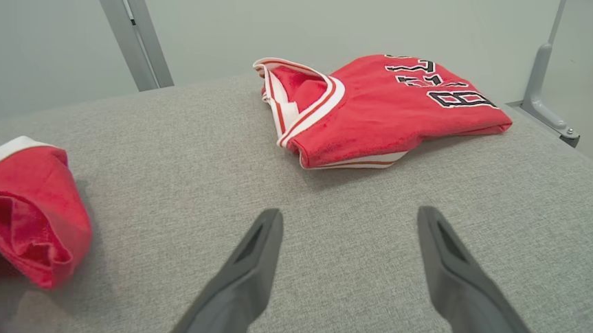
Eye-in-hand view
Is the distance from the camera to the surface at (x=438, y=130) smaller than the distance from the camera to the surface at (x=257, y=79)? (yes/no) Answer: yes
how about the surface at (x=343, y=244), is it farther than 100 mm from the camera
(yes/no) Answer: yes
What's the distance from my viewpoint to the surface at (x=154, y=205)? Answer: 263 mm
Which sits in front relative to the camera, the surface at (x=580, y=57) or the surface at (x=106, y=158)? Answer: the surface at (x=106, y=158)
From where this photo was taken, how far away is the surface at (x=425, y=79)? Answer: 369 mm
